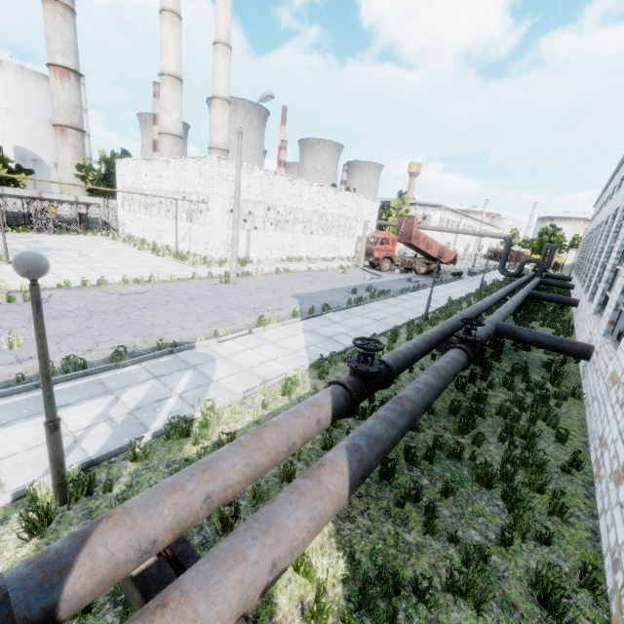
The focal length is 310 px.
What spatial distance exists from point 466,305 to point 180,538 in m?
21.2

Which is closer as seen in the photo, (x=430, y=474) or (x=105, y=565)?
(x=105, y=565)

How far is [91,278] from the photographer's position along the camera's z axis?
16.0 m

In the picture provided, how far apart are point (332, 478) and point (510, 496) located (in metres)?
3.49

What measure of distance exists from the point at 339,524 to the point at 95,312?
11278mm

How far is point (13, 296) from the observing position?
11328mm

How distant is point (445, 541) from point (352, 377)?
9.33ft

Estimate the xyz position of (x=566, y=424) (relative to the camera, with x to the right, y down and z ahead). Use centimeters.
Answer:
(648, 286, 793)

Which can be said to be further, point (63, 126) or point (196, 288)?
point (63, 126)

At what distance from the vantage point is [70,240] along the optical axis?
89.9 feet

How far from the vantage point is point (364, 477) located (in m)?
4.07

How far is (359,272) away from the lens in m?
29.8

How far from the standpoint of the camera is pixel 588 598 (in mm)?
3973

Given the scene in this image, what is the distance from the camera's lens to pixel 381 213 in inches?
1911

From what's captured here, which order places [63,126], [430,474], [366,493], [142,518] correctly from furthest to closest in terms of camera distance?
1. [63,126]
2. [430,474]
3. [366,493]
4. [142,518]

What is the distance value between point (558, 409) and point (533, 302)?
65.7 feet

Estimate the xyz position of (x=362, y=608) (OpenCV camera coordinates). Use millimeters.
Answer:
(570, 3368, 3539)

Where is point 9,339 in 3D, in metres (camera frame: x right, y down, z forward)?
(-7.81, 0.72, 8.05)

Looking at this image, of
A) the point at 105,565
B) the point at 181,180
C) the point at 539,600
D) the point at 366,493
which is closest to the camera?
the point at 105,565

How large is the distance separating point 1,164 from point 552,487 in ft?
155

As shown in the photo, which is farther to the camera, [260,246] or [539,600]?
[260,246]

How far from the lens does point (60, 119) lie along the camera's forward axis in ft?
215

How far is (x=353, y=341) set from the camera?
6.22 metres
